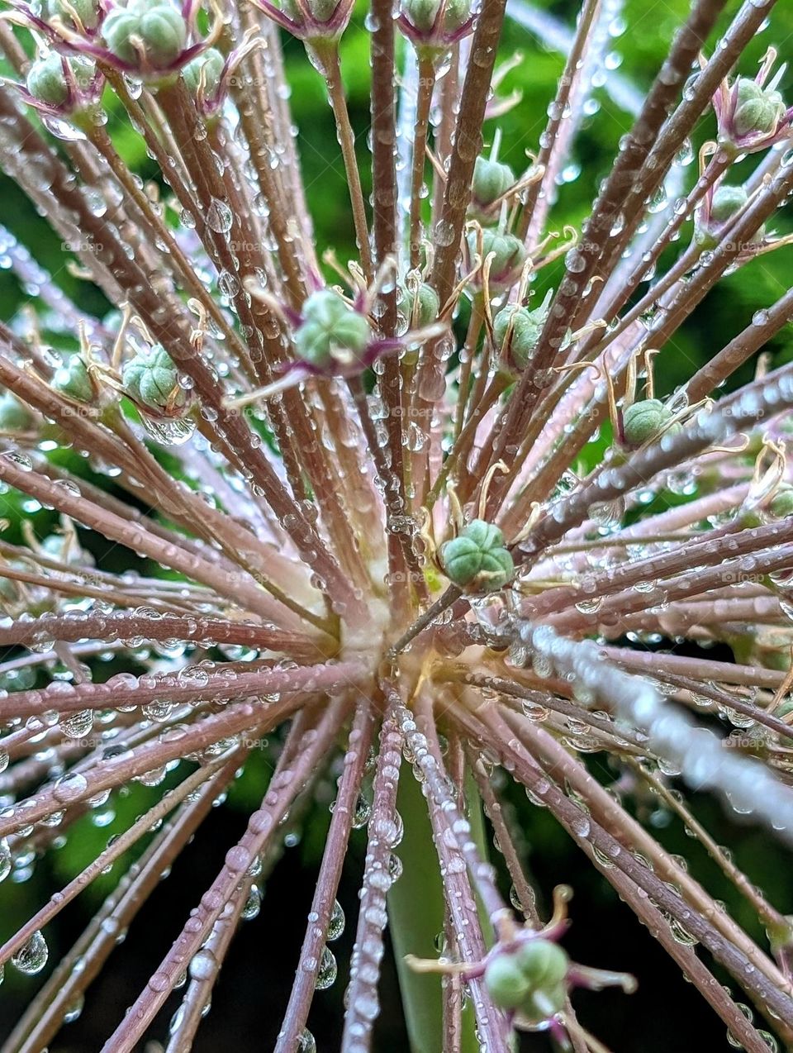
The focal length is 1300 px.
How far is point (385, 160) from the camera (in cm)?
13.5
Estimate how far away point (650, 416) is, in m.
0.143
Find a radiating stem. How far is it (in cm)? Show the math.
Location: (346, 149)
Edges: (327, 45), (372, 279)
Apparent span = sqrt((372 - 327)^2 + (279 - 45)^2) = 238 px
Real span: about 2.8 cm
Distance from the camera = focal length * real span / apparent span = 1300 * 2.8 / 238 = 15.3 cm
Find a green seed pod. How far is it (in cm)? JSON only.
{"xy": [330, 331], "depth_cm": 11.7}
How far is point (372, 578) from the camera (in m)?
0.175
